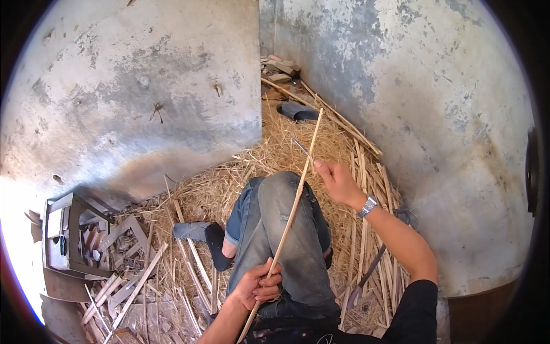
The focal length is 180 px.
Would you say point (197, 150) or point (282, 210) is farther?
point (197, 150)

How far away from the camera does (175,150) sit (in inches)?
30.30

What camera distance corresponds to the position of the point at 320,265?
15.47 inches

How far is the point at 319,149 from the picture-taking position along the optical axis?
3.296 feet

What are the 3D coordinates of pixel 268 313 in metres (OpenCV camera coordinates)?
(-0.002, 0.372, 0.358)

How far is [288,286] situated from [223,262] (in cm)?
40.2

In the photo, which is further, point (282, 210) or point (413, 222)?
point (413, 222)

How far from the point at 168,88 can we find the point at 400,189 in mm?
1275

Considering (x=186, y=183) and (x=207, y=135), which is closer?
(x=207, y=135)

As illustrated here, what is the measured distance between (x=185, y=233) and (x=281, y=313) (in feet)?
2.052

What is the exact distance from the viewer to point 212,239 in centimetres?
77.0

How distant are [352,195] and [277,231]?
0.609ft

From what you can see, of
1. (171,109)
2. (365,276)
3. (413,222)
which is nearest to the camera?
(171,109)

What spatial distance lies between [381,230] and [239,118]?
0.710m

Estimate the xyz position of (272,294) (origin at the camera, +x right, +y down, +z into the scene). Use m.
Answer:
(0.007, 0.256, 0.306)

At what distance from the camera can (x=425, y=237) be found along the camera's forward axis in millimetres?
710

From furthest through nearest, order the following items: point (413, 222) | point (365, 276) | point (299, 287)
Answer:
point (413, 222) > point (365, 276) > point (299, 287)

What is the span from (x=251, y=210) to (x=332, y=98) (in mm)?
1125

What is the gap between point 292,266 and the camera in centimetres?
37.4

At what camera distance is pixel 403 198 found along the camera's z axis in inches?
33.80

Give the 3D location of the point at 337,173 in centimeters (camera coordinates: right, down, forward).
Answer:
(15.1, 0.2, 37.1)

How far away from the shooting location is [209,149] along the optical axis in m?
0.868

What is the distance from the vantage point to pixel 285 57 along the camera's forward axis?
1.607m
